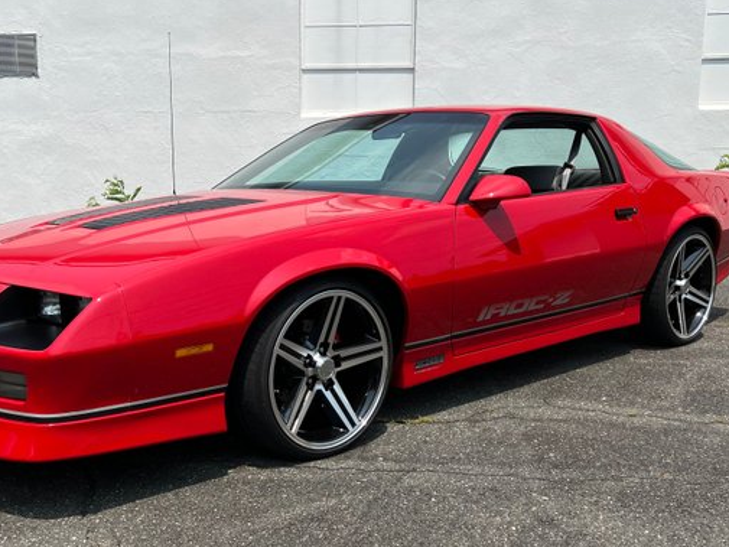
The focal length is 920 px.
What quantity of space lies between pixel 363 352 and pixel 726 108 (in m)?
6.36

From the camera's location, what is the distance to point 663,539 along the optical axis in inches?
104

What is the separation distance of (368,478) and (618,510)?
0.80m

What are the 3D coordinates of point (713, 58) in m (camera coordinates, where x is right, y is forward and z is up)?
(3.11, 8.57, 1.91)

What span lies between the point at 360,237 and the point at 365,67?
566cm

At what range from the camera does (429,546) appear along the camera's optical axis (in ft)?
8.43

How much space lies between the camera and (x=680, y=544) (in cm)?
261

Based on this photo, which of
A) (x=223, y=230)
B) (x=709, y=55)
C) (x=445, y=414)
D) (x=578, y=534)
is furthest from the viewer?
(x=709, y=55)

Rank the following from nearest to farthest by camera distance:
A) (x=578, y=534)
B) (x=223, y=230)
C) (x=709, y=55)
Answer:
(x=578, y=534) < (x=223, y=230) < (x=709, y=55)

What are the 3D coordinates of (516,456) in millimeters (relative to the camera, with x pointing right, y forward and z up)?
(538, 3287, -653)

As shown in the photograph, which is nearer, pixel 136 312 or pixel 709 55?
pixel 136 312

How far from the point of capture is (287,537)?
2619 mm

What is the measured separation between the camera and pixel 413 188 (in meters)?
3.76

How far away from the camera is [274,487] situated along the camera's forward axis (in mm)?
2991

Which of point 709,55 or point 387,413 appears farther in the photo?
point 709,55

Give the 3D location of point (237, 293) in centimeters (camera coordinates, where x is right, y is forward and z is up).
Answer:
(-41, 293, -6)

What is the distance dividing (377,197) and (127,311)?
1.33 metres

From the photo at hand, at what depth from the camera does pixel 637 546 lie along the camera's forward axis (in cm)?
259

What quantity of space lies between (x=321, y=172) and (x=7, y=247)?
1.43 metres

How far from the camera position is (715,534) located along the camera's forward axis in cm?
267

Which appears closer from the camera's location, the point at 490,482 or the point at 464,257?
the point at 490,482

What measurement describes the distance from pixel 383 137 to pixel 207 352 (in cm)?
163

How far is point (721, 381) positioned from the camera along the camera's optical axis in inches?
169
